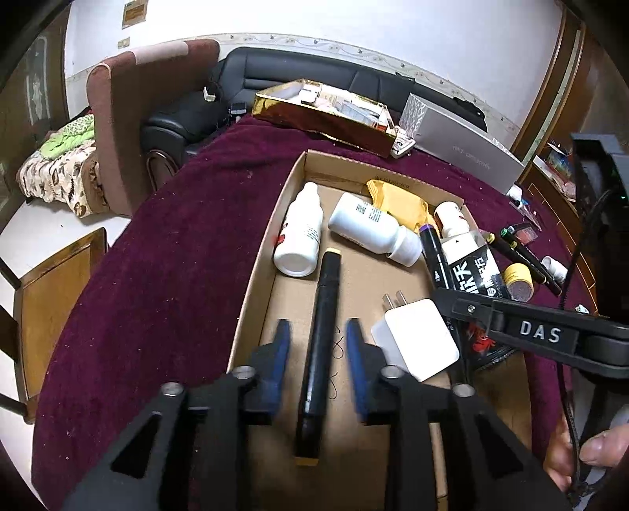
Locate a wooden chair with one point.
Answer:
(51, 299)

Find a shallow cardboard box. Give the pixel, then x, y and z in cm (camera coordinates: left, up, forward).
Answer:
(256, 275), at (3.2, -0.5, 12.7)

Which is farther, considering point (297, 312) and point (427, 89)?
point (427, 89)

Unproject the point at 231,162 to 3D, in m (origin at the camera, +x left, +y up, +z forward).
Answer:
(0.093, 0.115, 0.239)

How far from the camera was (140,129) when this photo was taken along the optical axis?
80.3 cm

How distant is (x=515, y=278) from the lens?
0.657 ft

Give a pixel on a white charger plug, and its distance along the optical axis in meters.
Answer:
[417,338], 0.133 meters

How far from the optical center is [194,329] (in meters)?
0.129

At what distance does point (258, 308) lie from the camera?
13.4 centimetres

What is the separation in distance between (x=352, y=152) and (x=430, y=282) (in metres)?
0.229

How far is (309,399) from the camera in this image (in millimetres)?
111

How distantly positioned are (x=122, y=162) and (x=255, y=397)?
50.64 inches

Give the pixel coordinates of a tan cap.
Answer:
[333, 250]

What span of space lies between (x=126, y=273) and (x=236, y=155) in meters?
0.184

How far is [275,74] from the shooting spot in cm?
105.1

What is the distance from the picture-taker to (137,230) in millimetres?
160

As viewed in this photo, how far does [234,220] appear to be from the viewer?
190 millimetres

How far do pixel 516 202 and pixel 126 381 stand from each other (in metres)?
0.712

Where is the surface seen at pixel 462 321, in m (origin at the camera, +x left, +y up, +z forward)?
(-0.107, -0.041, 0.150)

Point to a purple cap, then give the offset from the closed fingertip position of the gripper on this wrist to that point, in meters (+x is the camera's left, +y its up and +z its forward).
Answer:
[433,252], offset (-0.091, 0.046, 0.041)

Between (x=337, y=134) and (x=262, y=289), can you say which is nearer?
(x=262, y=289)

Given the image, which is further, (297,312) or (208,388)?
(297,312)
